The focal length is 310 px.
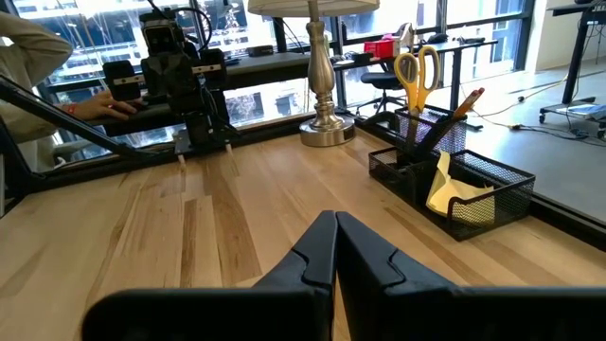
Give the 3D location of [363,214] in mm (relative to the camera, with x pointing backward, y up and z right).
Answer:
(-413, -57, 73)

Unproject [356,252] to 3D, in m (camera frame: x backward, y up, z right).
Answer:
(-0.076, -0.020, 0.012)

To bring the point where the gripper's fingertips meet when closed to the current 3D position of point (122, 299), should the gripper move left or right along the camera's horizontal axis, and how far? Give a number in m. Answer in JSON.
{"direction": "left", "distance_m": 0.031}

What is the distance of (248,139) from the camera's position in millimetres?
740

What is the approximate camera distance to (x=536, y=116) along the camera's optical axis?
306.6cm

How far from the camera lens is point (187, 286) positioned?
1.076 ft

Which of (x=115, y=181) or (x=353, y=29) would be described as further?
(x=353, y=29)

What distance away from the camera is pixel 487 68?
461.2 centimetres

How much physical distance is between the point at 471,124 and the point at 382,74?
1089 millimetres

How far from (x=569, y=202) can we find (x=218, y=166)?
206.2 centimetres

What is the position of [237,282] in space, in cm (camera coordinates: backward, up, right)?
(-32.5, -11.7, -7.6)

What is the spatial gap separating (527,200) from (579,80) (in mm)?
4476

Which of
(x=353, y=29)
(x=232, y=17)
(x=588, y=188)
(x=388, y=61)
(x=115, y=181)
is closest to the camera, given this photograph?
(x=115, y=181)

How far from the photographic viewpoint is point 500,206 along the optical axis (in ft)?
1.12

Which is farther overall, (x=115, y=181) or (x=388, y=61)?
(x=388, y=61)

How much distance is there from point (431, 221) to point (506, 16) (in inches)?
214.25

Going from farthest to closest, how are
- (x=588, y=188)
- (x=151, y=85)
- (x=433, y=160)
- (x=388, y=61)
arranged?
(x=388, y=61) → (x=588, y=188) → (x=151, y=85) → (x=433, y=160)

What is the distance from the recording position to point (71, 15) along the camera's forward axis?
115.52 inches

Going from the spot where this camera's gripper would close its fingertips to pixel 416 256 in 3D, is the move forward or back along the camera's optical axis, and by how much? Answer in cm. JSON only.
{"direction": "forward", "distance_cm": 21.8}

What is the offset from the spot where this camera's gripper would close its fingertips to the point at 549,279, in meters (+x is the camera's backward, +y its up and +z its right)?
(-0.168, -0.080, 0.209)

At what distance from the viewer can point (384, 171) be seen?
18.40 inches

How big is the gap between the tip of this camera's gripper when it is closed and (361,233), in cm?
2.4

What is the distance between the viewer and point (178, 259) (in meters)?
0.37

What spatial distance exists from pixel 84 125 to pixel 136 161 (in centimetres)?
12.5

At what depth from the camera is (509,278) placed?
0.28 metres

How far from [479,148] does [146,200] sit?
107.90 inches

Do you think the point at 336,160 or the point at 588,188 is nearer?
the point at 336,160
